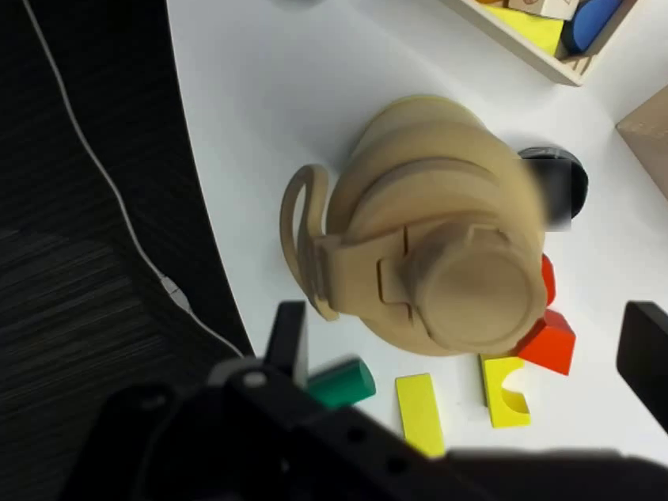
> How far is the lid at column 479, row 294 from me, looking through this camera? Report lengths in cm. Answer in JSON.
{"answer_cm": 17.7}
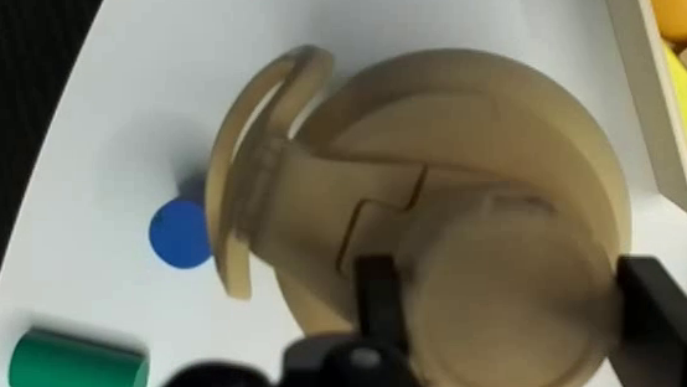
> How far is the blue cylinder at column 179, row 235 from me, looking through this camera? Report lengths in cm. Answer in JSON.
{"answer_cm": 36.5}
